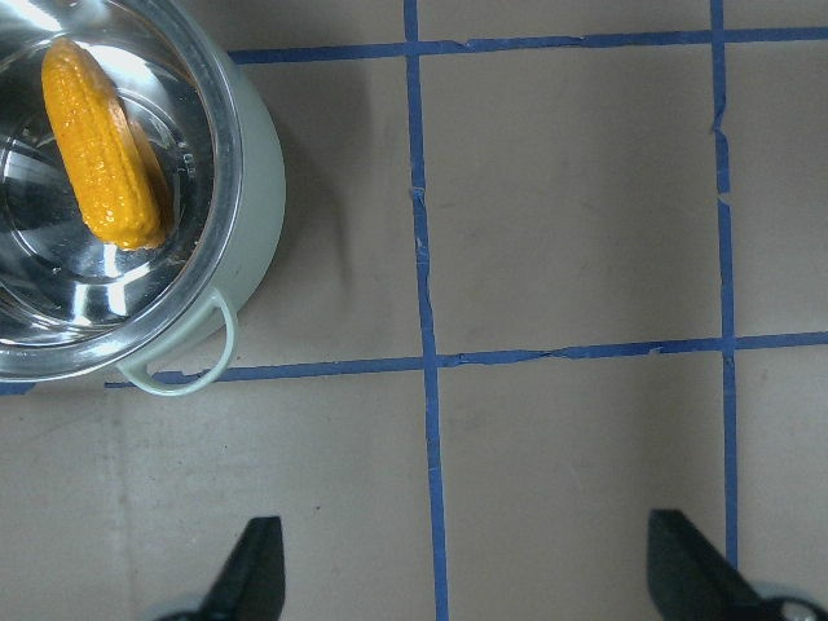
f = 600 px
the corn width estimate: 5.6cm
the corn major axis length: 13.8cm
depth at the corn: 36.7cm
